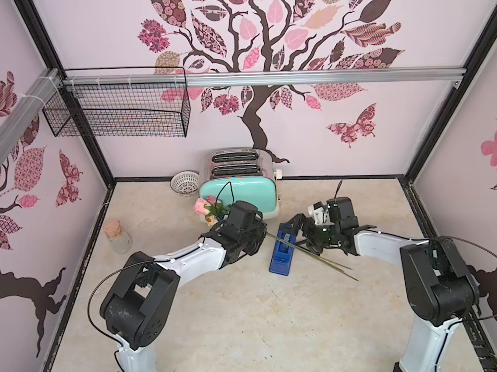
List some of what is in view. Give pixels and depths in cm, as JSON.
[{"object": "patterned ceramic bowl", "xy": [184, 182], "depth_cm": 119.2}, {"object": "glass jar with pink lid", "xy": [120, 240], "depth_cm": 98.5}]
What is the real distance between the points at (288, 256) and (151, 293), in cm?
53.9
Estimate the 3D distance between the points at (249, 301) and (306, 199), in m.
0.44
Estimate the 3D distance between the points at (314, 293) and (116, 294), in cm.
60.5
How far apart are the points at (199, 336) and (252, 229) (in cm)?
33.3
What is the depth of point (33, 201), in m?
0.84
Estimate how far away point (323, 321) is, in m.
0.89
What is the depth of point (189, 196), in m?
1.14
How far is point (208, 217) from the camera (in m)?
0.95
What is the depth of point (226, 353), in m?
0.83
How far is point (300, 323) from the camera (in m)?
0.88
